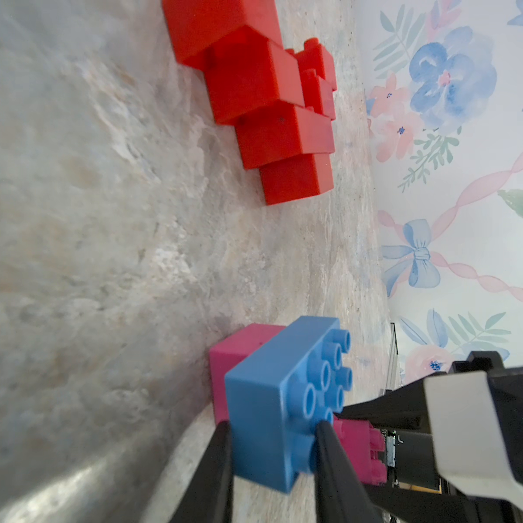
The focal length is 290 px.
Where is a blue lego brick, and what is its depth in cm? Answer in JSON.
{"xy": [287, 385], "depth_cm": 8.2}
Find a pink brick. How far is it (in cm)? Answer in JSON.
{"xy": [249, 338], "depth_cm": 12.0}
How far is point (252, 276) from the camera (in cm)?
14.5
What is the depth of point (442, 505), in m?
0.142
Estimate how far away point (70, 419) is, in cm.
6.9
